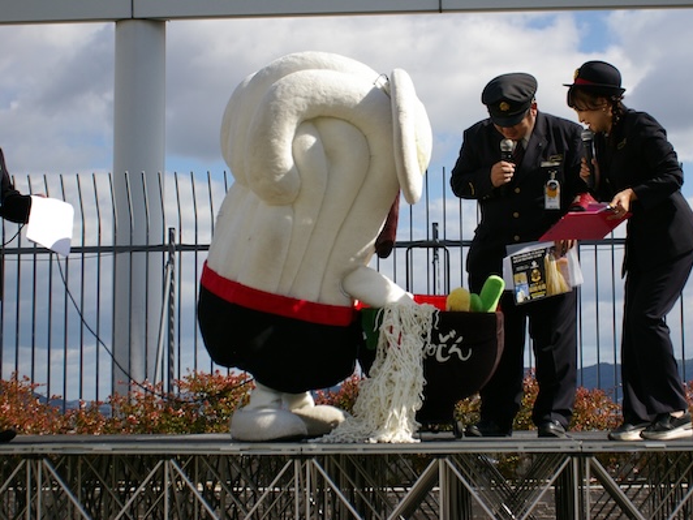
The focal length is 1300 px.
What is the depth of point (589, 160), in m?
5.58
